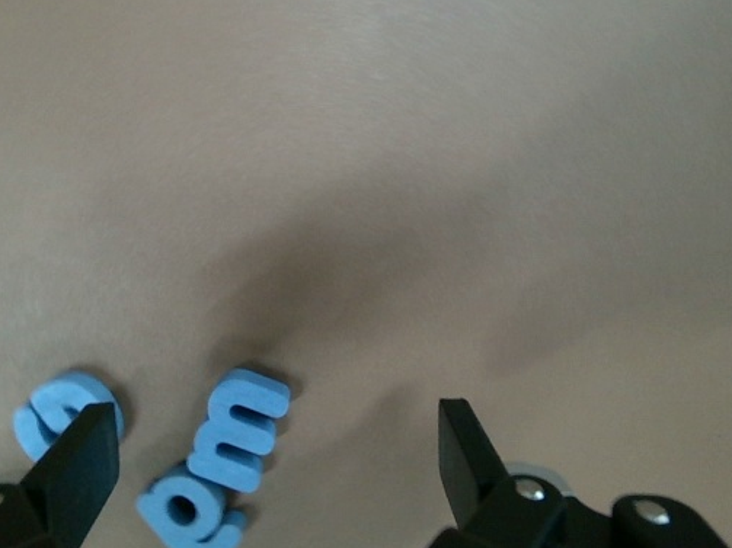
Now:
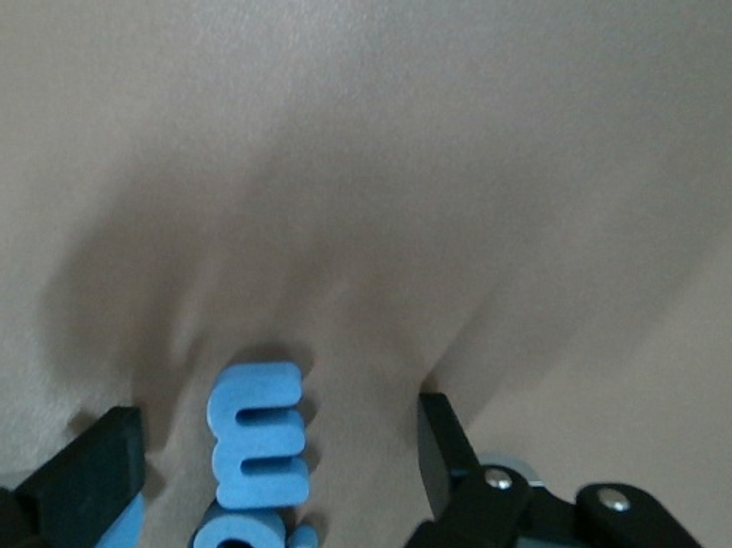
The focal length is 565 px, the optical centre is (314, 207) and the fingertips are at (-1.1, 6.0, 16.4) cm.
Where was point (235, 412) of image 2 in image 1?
[231, 404]
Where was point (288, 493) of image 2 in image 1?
[242, 481]
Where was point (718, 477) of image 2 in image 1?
out of view
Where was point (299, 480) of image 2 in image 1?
[253, 474]
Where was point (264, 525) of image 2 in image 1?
[212, 497]
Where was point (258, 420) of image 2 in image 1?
[244, 418]
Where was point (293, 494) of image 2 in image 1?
[244, 483]
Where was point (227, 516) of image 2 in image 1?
[188, 479]
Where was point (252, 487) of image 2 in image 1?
[217, 465]
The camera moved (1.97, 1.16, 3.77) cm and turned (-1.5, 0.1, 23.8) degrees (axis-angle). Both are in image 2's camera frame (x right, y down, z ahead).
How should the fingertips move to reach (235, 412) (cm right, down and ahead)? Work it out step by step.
In image 1: (231, 404)
Lens distortion: small
Corrected for the turn = (231, 404) rotated by (1.5, -0.1, -23.8) degrees = (314, 405)
Disparity in x = 314 - 235 = 79 px
Pixels from centre = 314 - 314 = 0 px
Depth = (focal length · move right - pixels from centre · move ahead) / disparity = (565 · 1.97 - 0 · 3.77) / 79 = (1113.05 - 0) / 79 = 1113.05 / 79 = 14.1 cm
Right of the camera = (x - centre x) · depth / focal length = (235 - 314) · 14.1 / 565 = -2.0 cm
Down from the camera = (y - centre y) · depth / focal length = (412 - 207) · 14.1 / 565 = 5.1 cm
Offset = (right, down, depth) - fingertips = (-2.0, 5.1, 14.1) - (-1.1, 6.0, 16.4) = (-0.9, -0.9, -2.3) cm
Between the fingers? maybe
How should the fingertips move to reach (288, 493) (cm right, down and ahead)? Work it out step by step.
In image 1: (242, 481)
Lens distortion: small
Corrected for the turn = (242, 481) rotated by (1.5, -0.1, -23.8) degrees = (354, 469)
Disparity in x = 354 - 288 = 66 px
Pixels from centre = 354 - 314 = 40 px
Depth = (focal length · move right - pixels from centre · move ahead) / disparity = (565 · 1.97 - 40 · 3.77) / 66 = (1113.05 - 150.8) / 66 = 962.25 / 66 = 14.6 cm
Right of the camera = (x - centre x) · depth / focal length = (288 - 314) · 14.6 / 565 = -0.7 cm
Down from the camera = (y - centre y) · depth / focal length = (493 - 207) · 14.6 / 565 = 7.4 cm
Offset = (right, down, depth) - fingertips = (-0.7, 7.4, 14.6) - (-1.1, 6.0, 16.4) = (0.4, 1.4, -1.8) cm
Between the fingers? maybe
